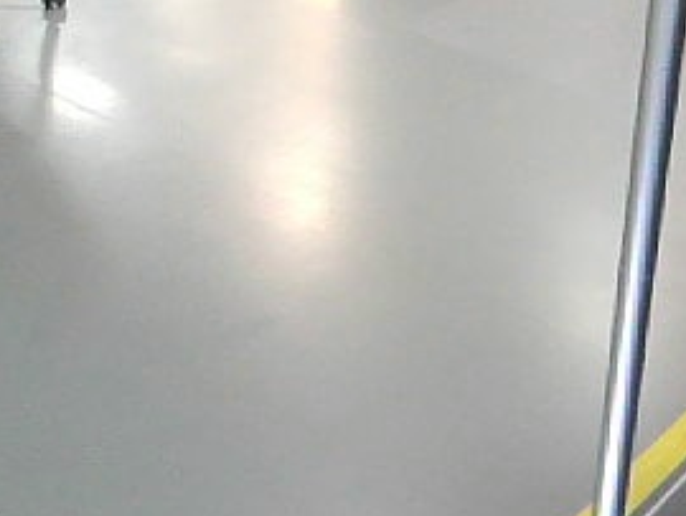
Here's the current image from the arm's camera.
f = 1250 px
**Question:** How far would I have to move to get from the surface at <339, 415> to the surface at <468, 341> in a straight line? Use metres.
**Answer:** approx. 0.25 m

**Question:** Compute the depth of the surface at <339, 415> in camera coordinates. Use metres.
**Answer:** approx. 1.65 m

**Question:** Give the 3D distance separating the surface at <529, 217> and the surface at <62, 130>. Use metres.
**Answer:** approx. 0.95 m

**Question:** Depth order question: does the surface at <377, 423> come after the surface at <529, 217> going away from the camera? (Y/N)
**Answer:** N

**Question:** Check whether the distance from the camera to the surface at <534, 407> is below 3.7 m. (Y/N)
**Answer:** Y

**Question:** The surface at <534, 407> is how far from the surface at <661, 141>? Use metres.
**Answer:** approx. 0.96 m

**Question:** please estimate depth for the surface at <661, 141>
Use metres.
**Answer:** approx. 0.72 m

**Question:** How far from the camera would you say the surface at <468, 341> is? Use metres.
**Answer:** approx. 1.80 m

